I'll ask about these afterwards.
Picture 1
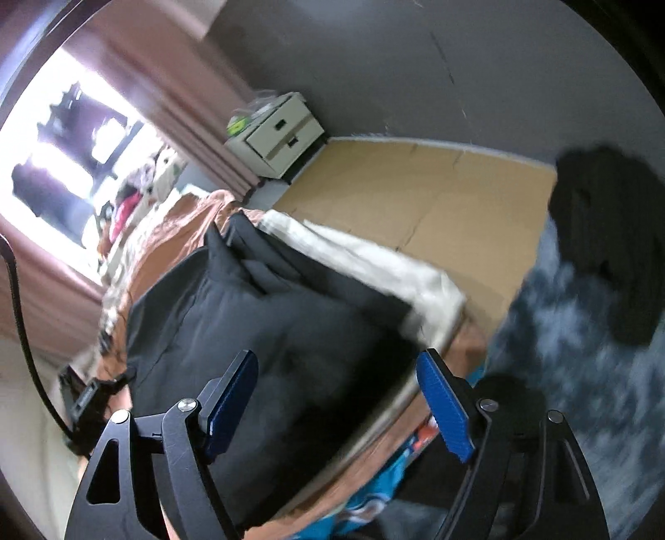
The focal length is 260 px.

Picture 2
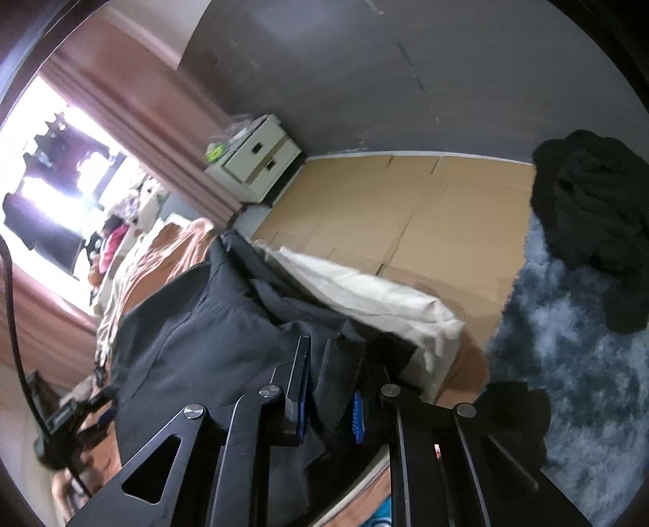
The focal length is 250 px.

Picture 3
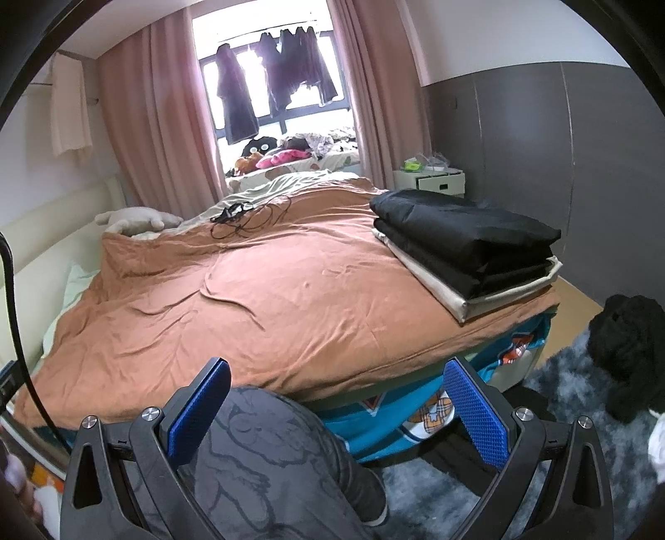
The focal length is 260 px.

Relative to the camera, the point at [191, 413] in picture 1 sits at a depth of 3 inches.
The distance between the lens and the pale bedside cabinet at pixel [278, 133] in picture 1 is 45 inches.
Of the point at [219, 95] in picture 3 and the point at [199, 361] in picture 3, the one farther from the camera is the point at [219, 95] in picture 3.
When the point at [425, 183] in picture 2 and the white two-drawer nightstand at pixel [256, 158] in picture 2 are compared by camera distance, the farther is the white two-drawer nightstand at pixel [256, 158] in picture 2.
